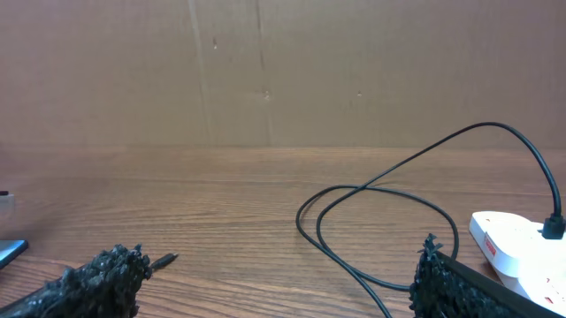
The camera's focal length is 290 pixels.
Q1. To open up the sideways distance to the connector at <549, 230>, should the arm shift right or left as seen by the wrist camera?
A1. Left

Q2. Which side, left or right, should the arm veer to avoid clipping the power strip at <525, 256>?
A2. Left

